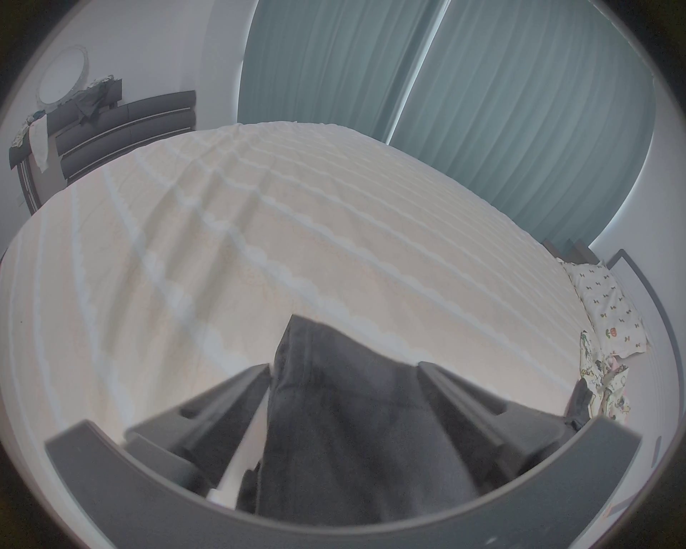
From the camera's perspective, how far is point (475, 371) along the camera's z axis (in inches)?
5.57

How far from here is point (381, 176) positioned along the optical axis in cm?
41.0

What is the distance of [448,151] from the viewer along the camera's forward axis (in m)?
0.985

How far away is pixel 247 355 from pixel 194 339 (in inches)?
1.47

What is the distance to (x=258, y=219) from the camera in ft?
0.615

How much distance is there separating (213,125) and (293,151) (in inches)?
73.26

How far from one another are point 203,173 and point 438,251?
0.374 meters

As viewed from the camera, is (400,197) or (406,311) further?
(400,197)

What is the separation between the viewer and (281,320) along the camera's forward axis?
127mm

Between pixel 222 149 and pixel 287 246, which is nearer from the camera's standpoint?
pixel 287 246

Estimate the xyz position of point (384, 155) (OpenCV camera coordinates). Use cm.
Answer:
(16.2, -45.0, 62.0)

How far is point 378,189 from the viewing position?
1.125 feet

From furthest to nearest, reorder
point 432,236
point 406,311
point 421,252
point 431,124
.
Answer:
point 431,124
point 432,236
point 421,252
point 406,311

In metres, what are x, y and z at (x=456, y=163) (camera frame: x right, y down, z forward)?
(0.774, -0.746, 1.008)

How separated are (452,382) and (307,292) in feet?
0.383

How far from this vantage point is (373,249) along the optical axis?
0.692ft

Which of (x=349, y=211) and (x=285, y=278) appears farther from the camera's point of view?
(x=349, y=211)

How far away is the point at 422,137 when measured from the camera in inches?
39.61

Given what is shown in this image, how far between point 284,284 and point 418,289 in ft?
0.443

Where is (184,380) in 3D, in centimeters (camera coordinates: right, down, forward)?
(-9.3, 6.3, 8.0)

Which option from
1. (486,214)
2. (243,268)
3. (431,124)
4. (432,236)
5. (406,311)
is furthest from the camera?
(431,124)

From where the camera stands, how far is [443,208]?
402mm

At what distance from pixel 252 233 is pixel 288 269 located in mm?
57
